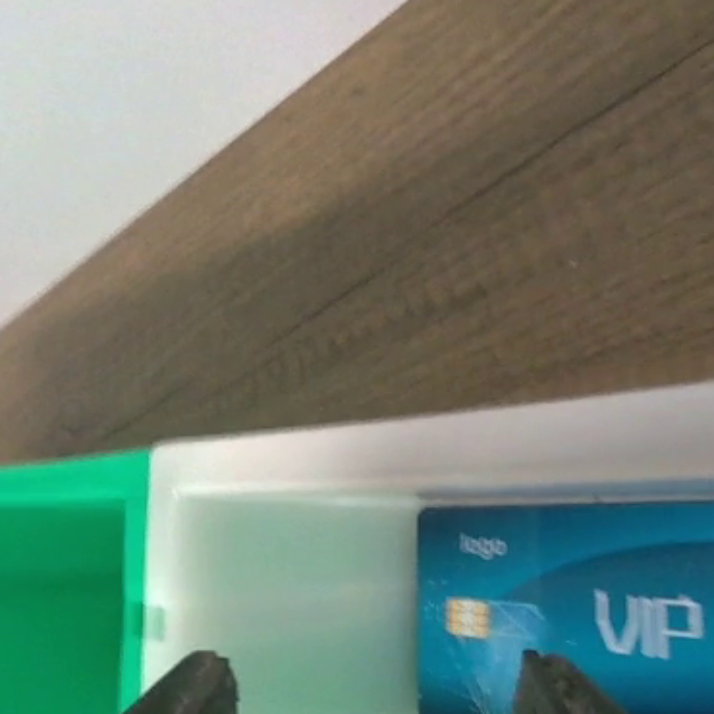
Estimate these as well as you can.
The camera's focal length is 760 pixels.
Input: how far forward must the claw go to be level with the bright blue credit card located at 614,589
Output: Roughly 0.054 meters
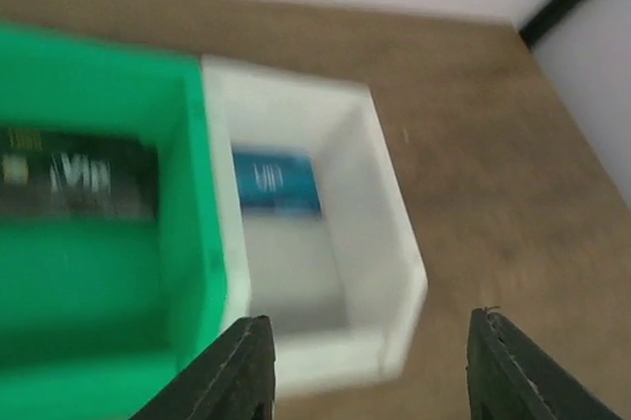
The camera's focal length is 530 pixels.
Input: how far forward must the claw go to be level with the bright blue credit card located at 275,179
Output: Roughly 0.267 meters
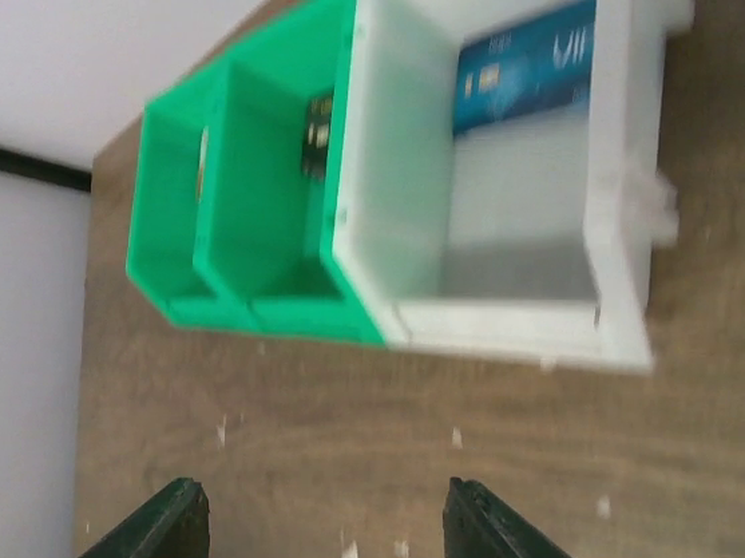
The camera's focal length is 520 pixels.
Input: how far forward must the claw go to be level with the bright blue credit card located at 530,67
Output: Roughly 0.209 meters
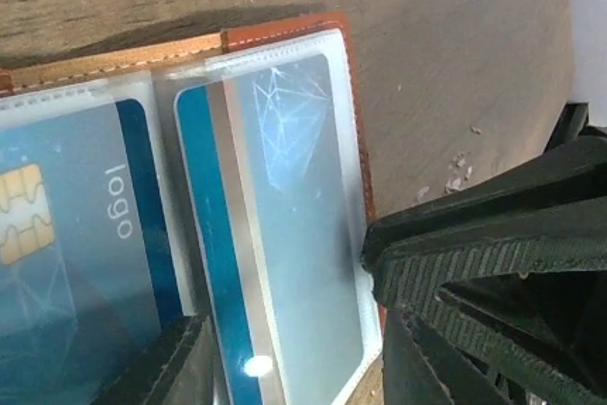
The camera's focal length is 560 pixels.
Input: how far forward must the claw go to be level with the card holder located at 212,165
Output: Roughly 0.017 meters
